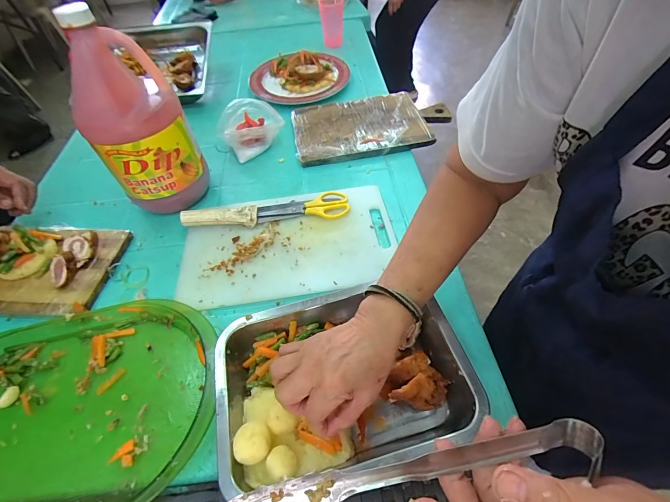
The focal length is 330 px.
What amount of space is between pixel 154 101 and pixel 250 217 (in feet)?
0.690

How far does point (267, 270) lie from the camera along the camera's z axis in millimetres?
484

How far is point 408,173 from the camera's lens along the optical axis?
0.618 m

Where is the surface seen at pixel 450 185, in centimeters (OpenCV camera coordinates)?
(12.0, -6.8, 34.3)

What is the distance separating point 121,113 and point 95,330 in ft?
0.969

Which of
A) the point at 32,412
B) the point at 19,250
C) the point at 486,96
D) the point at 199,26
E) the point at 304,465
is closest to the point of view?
the point at 486,96

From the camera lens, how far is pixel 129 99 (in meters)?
0.454

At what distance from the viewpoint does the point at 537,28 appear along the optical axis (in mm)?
218

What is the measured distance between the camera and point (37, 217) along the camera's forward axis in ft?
1.995

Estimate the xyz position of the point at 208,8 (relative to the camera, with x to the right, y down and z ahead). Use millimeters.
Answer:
(-453, -866, 1180)

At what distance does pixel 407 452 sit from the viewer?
29.6 cm

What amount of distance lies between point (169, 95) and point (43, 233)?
0.983 ft

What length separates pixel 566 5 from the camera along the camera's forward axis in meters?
0.197

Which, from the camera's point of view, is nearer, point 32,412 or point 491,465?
point 491,465

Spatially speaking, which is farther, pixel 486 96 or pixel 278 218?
pixel 278 218

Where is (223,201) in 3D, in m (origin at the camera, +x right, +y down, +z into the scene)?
(-0.200, -0.089, 0.595)

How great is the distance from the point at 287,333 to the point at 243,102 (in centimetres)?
48.3

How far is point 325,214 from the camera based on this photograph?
0.542 meters

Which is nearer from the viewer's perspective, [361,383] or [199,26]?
[361,383]

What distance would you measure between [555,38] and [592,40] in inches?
0.99

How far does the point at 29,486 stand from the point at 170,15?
52.33 inches

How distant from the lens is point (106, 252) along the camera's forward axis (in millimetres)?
529

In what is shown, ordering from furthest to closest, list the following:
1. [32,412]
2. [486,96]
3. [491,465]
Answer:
1. [32,412]
2. [486,96]
3. [491,465]
